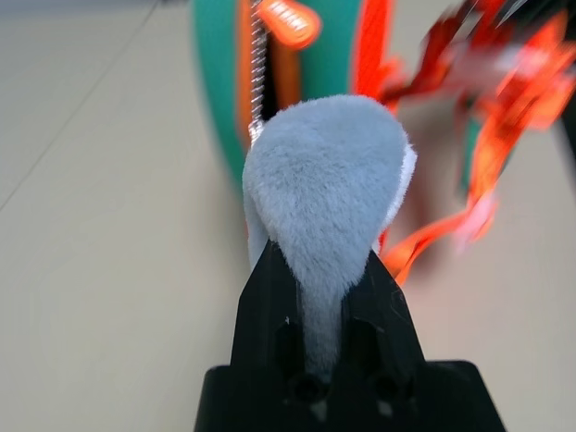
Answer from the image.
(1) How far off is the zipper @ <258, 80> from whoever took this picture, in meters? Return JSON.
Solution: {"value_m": 0.169}
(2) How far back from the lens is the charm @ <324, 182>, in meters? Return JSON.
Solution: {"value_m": 0.101}
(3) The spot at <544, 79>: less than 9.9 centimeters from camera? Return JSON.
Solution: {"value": false}
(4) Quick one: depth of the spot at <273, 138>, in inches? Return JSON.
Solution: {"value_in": 4.4}
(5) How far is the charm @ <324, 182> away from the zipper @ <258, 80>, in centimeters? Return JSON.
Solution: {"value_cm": 9.0}
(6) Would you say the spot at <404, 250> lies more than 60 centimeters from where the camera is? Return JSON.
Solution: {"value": false}
